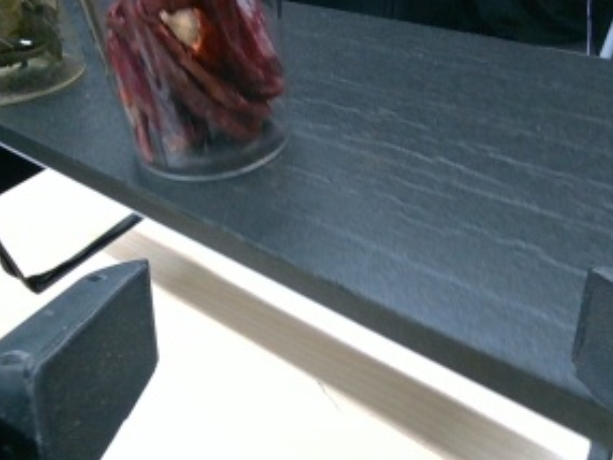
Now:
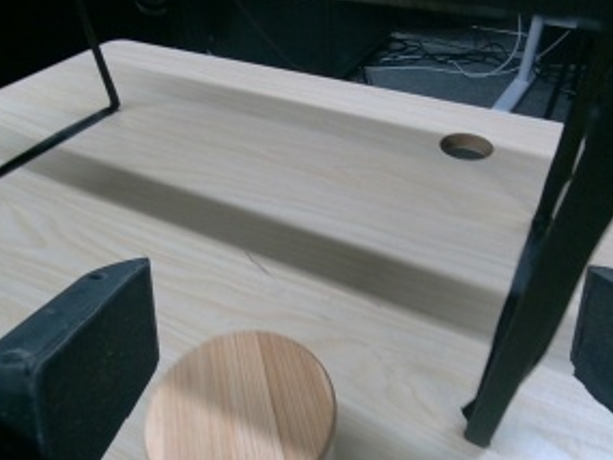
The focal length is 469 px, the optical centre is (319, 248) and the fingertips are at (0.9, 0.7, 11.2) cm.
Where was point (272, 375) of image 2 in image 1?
out of view
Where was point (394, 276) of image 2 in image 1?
[468, 427]
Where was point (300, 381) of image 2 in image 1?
out of view
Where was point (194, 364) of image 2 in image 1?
out of view
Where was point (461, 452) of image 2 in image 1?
out of view
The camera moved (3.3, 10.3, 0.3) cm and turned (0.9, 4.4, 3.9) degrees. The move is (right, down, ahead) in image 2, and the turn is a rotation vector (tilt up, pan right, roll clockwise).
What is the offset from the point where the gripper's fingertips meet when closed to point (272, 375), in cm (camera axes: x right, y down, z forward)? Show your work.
In image 1: out of view, so can't triangulate
Depth by eye ≈ 17.2 cm
Right of the camera = (x − centre x) × depth / focal length = (272 − 319) × 17.2 / 469 = -1.7 cm
Down from the camera = (y − centre y) × depth / focal length = (375 − 248) × 17.2 / 469 = 4.7 cm
From the fingertips = (right, down, depth) − fingertips = (-1.7, 4.7, 17.2) − (0.9, 0.7, 11.2) = (-2.6, 4.0, 6.0) cm
Between the fingers? no
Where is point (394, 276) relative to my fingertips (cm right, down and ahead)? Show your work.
In image 1: (468, 427)
Lens distortion: small
With the camera's turn undone = (468, 427) rotated by (-0.9, -4.4, -3.9) degrees = (442, 422)
Disparity in y = 422 − 276 = 146 px
Pixels from centre = 422 − 248 = 174 px
Depth = (focal length × move down − pixels from centre × move ahead) / disparity = (469 × 10.3 − 174 × 0.3) / 146 = (4830.7 − 52.2) / 146 = 4778.5 / 146 = 32.7 cm
Right of the camera = (x − centre x) × depth / focal length = (394 − 319) × 32.7 / 469 = 5.2 cm
Down from the camera = (y − centre y) × depth / focal length = (276 − 248) × 32.7 / 469 = 2.0 cm
From the fingertips = (right, down, depth) − fingertips = (5.2, 2.0, 32.7) − (0.9, 0.7, 11.2) = (4.3, 1.3, 21.5) cm
Between the fingers? no
